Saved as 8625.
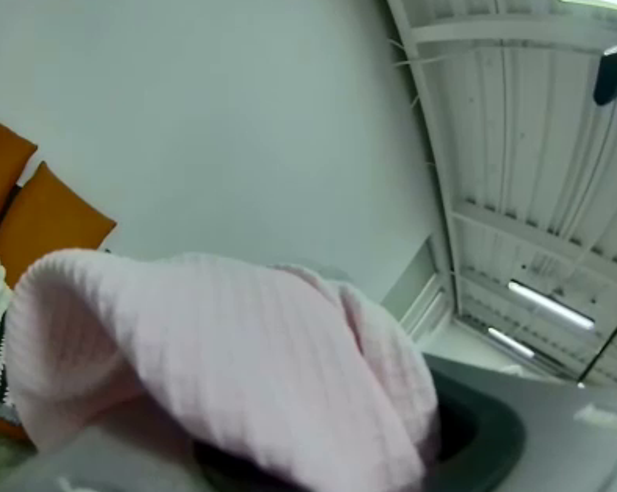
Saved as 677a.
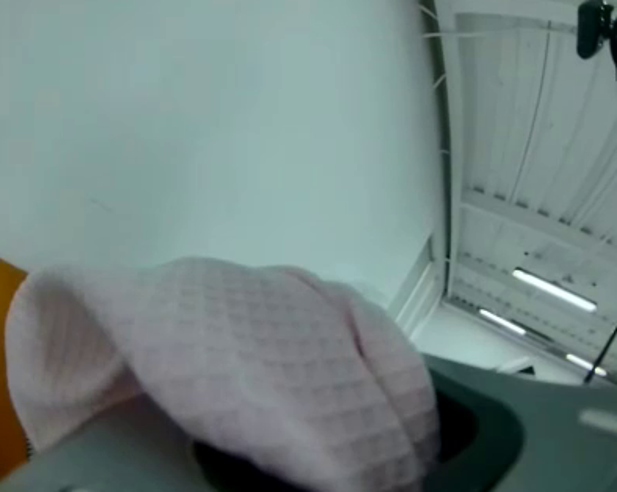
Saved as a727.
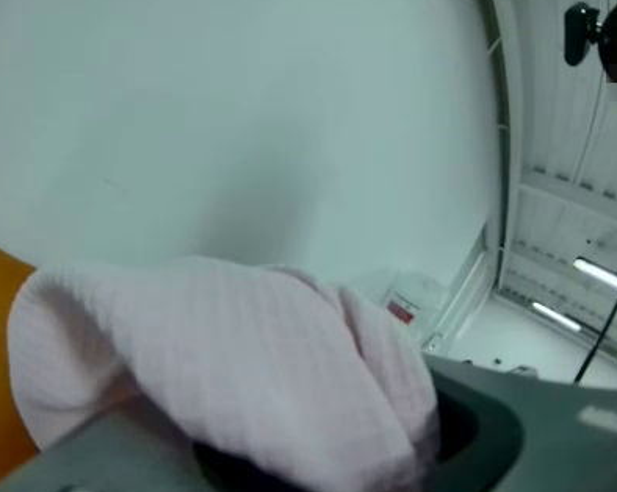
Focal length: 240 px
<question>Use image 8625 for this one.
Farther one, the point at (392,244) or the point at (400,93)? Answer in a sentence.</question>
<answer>Between the point at (392,244) and the point at (400,93), the object deeper in the scene is the point at (392,244).</answer>
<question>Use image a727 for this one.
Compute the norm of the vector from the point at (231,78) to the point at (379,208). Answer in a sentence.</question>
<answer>A straight line from the point at (231,78) to the point at (379,208) would be 0.72 meters long.</answer>
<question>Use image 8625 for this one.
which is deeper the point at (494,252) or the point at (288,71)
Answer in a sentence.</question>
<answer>Out of the point at (494,252) and the point at (288,71), the one further from the camera is the point at (494,252).</answer>
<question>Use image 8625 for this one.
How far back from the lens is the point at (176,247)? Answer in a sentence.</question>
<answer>Along the camera's viewing axis, the point at (176,247) is 1.15 meters out.</answer>
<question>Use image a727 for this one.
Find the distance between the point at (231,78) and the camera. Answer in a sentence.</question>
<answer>The scene depth at the point at (231,78) is 0.47 meters.</answer>
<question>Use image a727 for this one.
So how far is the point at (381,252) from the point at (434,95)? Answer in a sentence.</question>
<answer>The vector from the point at (381,252) to the point at (434,95) has a length of 0.78 meters.</answer>
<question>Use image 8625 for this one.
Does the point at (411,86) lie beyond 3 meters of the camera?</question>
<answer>No.</answer>
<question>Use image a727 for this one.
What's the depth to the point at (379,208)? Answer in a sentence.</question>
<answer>The range from the camera to the point at (379,208) is 0.95 meters.</answer>
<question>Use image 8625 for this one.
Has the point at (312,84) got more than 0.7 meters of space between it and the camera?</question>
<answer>Yes.</answer>
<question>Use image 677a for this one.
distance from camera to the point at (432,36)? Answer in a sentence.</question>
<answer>The distance between the lens and the point at (432,36) is 1.04 meters.</answer>
